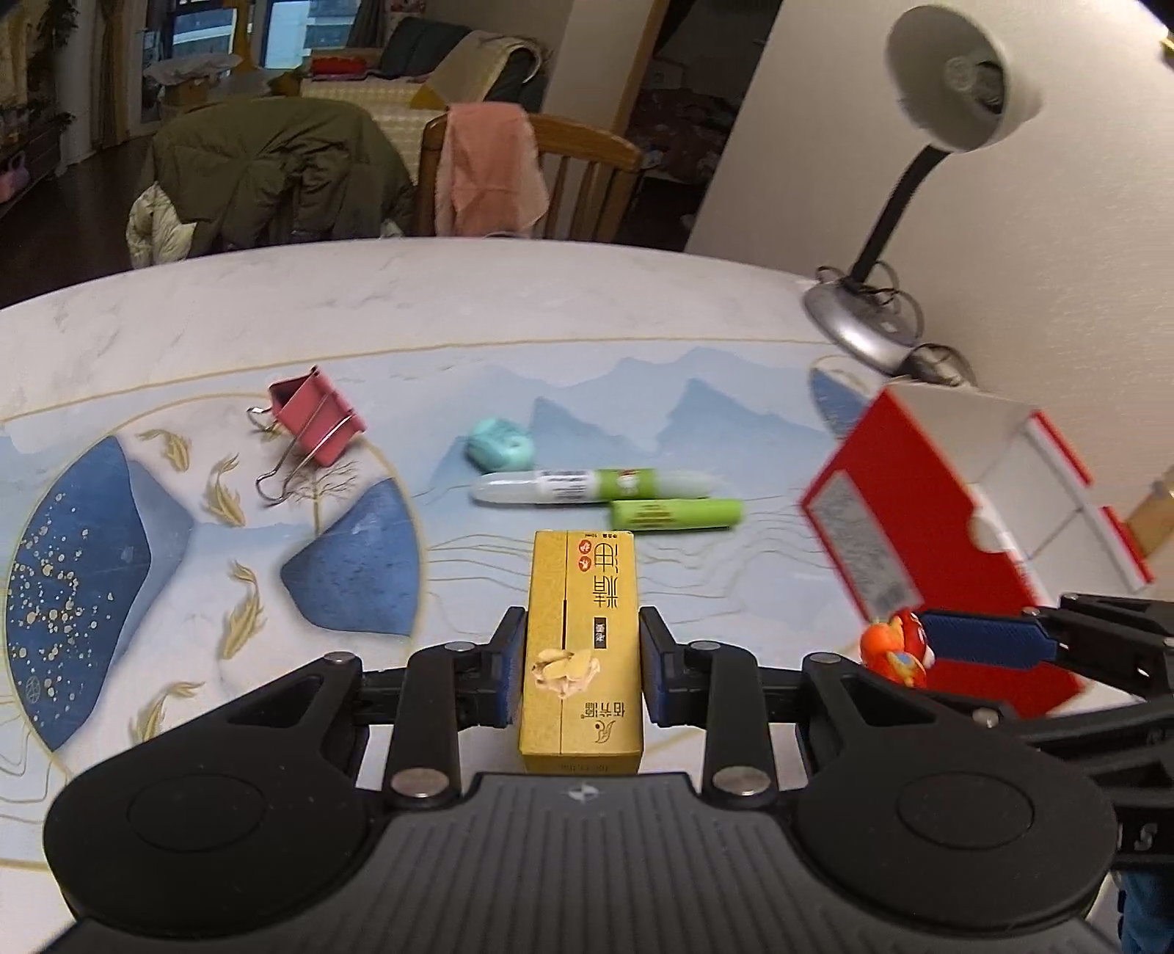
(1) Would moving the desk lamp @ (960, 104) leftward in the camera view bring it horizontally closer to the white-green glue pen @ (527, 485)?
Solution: Yes.
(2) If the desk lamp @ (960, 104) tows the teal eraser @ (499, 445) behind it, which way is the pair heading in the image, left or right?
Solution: Right.
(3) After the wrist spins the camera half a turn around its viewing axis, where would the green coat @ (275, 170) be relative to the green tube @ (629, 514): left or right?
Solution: Right.
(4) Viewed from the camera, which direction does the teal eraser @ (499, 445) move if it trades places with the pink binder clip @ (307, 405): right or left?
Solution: Left.
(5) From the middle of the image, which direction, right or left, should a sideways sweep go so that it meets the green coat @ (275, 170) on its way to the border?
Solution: Left.
